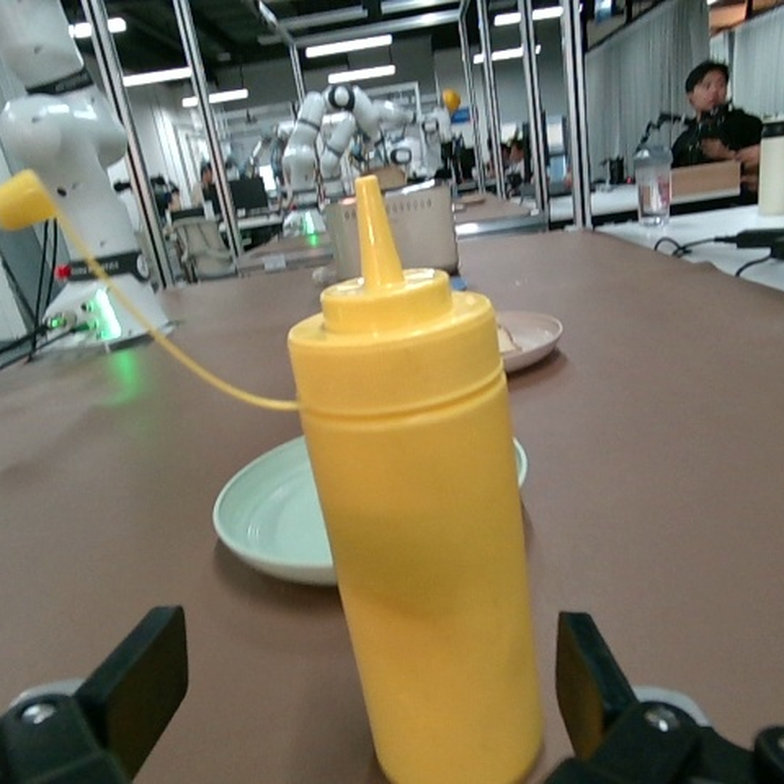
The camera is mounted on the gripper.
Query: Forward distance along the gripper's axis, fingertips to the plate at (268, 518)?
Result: Around 9.3 inches forward.
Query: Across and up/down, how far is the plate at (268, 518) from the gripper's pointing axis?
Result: Go 3.3 inches left and 1.8 inches down.
